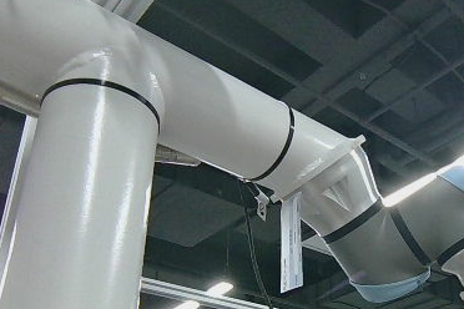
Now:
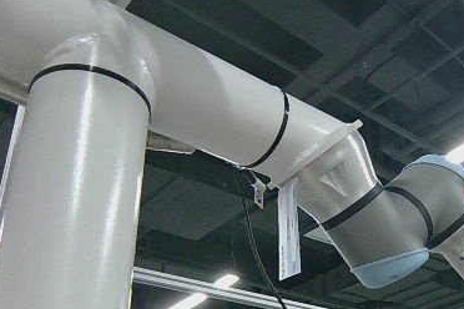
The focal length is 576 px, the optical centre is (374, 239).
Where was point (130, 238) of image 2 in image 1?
[138, 249]
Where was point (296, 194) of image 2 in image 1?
[299, 208]
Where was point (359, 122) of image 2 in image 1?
[362, 137]
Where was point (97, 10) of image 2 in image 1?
[111, 26]
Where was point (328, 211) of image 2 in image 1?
[330, 224]
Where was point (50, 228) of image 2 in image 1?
[61, 239]
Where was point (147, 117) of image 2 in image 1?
[157, 131]
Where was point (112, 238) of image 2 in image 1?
[122, 250]
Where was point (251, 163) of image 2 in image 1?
[255, 177]
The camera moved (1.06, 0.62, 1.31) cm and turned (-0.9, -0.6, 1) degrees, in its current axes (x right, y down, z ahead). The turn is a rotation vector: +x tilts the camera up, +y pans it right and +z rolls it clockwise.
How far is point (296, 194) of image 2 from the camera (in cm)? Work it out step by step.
In image 1: (299, 208)
Lens distortion: small
Corrected for the turn = (299, 208) rotated by (0.9, 0.6, -1) degrees = (304, 200)
Shift in x = 304 − 296 = 8 px, too small to triangulate
Depth ≈ 82.5 cm
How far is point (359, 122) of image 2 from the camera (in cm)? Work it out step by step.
In image 1: (362, 137)
Lens distortion: small
Corrected for the turn = (362, 137) rotated by (0.9, 0.6, -1) degrees = (366, 128)
Shift in x = 366 − 359 = 7 px, too small to triangulate
Depth ≈ 86.4 cm
